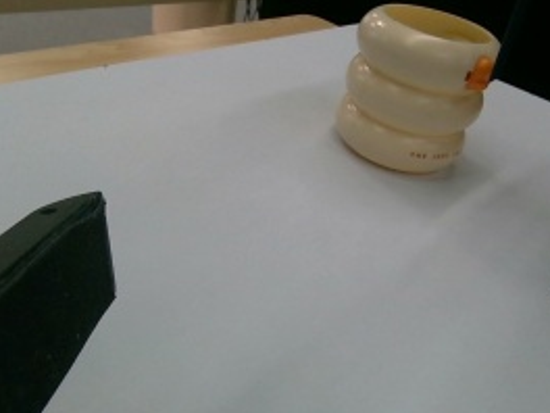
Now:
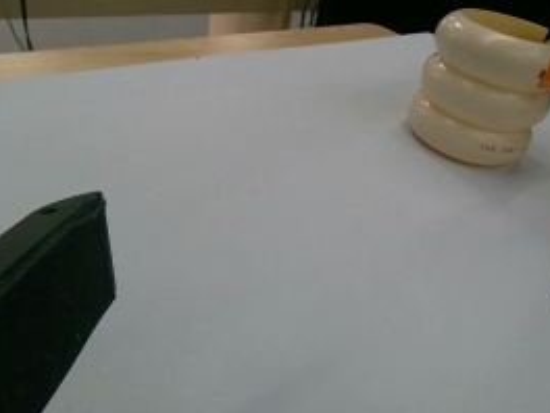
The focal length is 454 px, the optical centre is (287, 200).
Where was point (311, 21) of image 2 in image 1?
[257, 10]
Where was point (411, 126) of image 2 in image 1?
[339, 133]
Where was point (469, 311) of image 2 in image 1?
[395, 353]
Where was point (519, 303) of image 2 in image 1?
[450, 335]
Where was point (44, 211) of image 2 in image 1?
on the gripper
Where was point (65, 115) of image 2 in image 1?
out of view
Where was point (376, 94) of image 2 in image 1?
[305, 97]
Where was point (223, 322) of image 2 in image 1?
[102, 403]
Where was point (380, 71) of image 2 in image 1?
[311, 70]
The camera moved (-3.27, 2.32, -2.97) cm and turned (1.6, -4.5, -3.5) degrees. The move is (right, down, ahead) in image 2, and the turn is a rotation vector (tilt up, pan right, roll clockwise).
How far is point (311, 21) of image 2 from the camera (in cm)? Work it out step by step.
Same point in image 1: (257, 10)
Lens distortion: small
Corrected for the turn = (257, 10) rotated by (-1.6, 4.5, 3.5) degrees = (304, 25)
Parallax in x = 304 - 311 = -7 px, too small to triangulate
Depth: about 187.2 cm
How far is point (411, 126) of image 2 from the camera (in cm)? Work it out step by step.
Same point in image 1: (339, 133)
Lens distortion: small
Corrected for the turn = (339, 133) rotated by (-1.6, 4.5, 3.5) degrees = (379, 150)
Parallax in x = 379 - 411 = -32 px
Pixels from centre = 379 - 287 = 92 px
Depth = (focal length * move right - pixels from centre * move ahead) / parallax = (454 * (-3.27) - 92 * (-2.97)) / (-32) = (-1484.58 - (-273.24)) / (-32) = -1211.34 / (-32) = 37.9 cm
